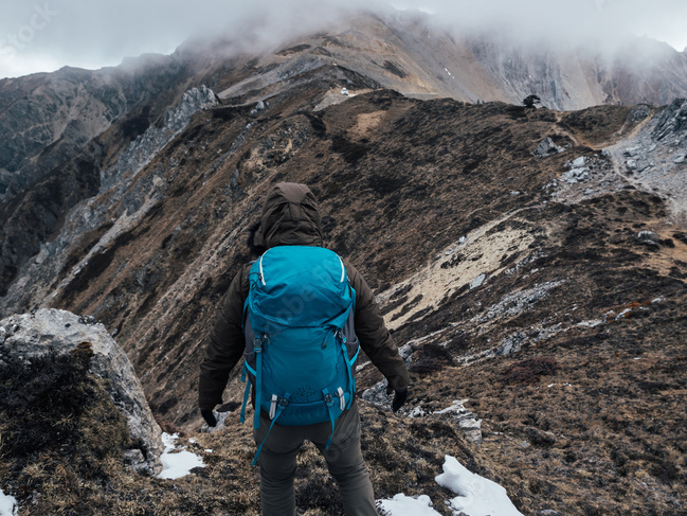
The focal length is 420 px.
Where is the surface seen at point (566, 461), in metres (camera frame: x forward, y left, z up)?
(7.79, -4.65, -4.22)

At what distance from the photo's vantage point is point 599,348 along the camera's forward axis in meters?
13.1

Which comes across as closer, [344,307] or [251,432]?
[344,307]

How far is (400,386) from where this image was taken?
3.88 m

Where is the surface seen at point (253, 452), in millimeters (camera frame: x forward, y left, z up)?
(7299, 1479, -3366)

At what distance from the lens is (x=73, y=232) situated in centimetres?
8503

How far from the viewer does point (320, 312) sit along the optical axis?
10.8ft

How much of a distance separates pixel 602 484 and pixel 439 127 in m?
50.7

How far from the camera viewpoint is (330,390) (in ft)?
11.2

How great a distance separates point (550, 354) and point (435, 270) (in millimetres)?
15370

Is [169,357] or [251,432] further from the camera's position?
[169,357]

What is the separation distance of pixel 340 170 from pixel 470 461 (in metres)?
49.6

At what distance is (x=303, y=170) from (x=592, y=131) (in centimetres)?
3582

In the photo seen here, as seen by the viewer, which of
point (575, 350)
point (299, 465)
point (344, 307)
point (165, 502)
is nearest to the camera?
point (344, 307)

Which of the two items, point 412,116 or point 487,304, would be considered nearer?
point 487,304

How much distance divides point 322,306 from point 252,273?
0.65 meters

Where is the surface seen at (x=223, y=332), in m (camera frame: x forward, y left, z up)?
(3.80, 0.99, -0.66)

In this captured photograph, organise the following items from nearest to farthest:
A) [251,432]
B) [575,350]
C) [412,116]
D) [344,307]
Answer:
[344,307]
[251,432]
[575,350]
[412,116]

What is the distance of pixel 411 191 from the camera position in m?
43.3

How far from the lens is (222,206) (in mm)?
57055

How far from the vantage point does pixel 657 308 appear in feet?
47.1

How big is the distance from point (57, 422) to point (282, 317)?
4.05 m

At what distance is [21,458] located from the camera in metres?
5.01
